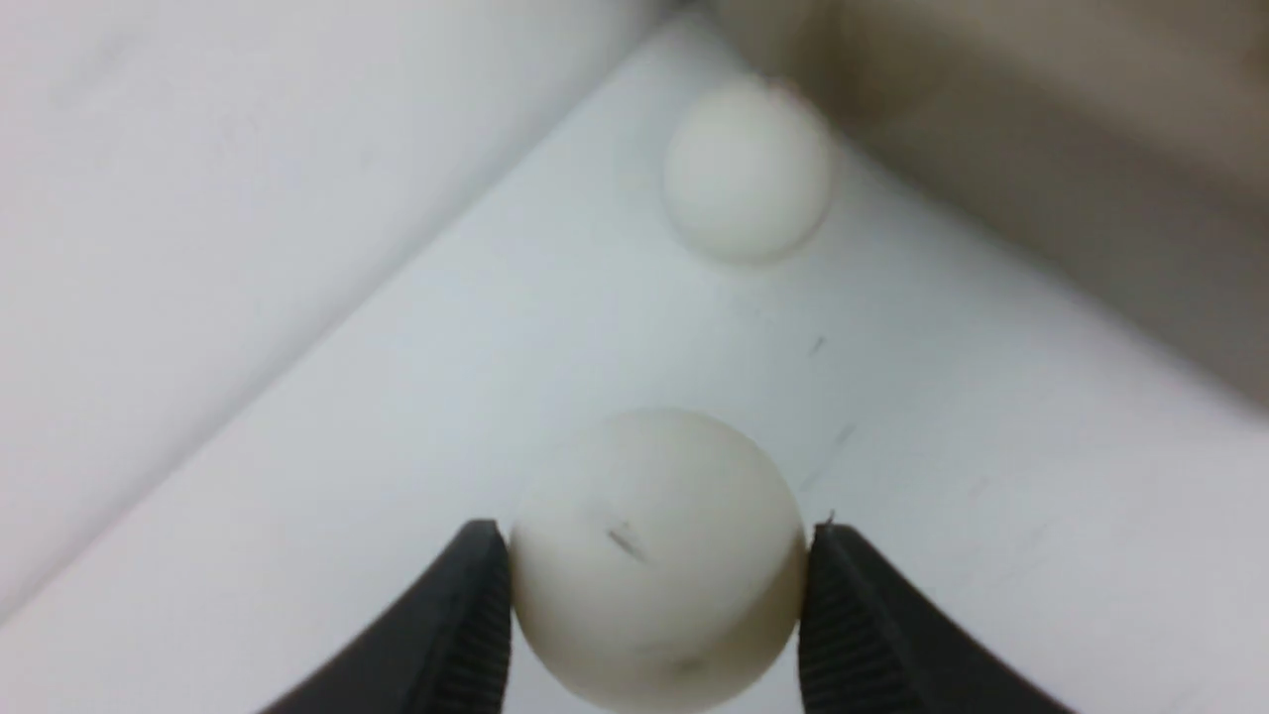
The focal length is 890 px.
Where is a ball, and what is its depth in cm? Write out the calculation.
Location: (658, 536)
Edges: (511, 561), (804, 561)
Span in pixels = 804 − 511 = 293 px
True span ≈ 3.6 cm
Distance from the camera = focal length × true span / span in pixels = 890 × 3.6 / 293 = 10.9 cm
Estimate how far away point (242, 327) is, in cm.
20.8
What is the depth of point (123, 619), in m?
0.205
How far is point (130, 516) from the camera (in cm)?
21.6
